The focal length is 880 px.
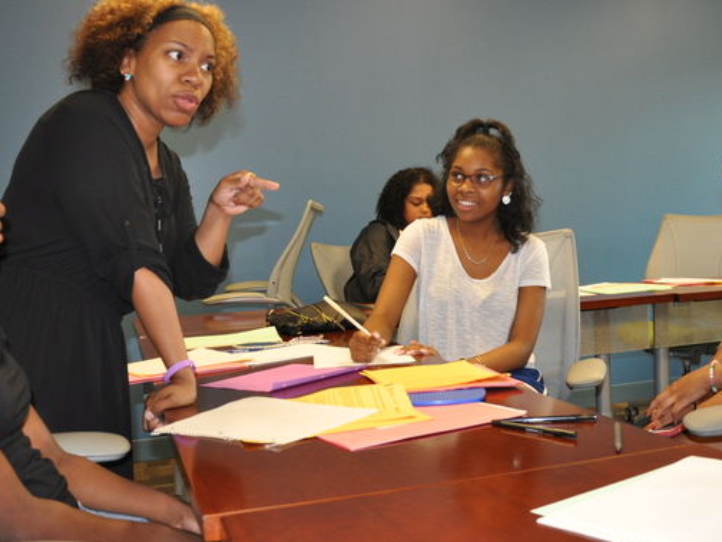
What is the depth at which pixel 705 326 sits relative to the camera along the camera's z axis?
3973 mm

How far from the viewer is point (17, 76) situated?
15.9ft

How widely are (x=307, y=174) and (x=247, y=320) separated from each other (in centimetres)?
210

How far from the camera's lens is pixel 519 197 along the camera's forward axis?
283 cm

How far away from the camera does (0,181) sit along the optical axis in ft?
16.0

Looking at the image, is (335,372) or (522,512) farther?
(335,372)

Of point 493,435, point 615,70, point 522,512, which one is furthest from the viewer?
point 615,70

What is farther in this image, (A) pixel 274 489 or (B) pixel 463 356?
(B) pixel 463 356

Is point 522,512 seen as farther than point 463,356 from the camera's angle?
No

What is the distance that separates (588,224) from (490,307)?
3.22 m

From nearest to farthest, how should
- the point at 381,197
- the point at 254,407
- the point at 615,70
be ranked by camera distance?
the point at 254,407
the point at 381,197
the point at 615,70

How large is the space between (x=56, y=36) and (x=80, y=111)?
3.28 m

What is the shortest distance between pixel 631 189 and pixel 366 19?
2106 millimetres

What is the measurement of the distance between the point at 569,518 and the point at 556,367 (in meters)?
2.15

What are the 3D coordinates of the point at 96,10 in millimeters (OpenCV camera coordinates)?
(-608, -602, 2135)

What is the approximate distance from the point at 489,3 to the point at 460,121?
2.52 feet

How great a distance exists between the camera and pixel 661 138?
592 centimetres

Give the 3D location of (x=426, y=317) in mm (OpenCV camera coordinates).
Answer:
(215, 153, 2883)

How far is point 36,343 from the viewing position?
1.89 m

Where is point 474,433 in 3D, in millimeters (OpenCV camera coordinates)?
(179, 256, 1373)

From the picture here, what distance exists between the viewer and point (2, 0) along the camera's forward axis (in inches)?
189

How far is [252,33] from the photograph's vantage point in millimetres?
5137

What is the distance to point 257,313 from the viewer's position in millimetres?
3534
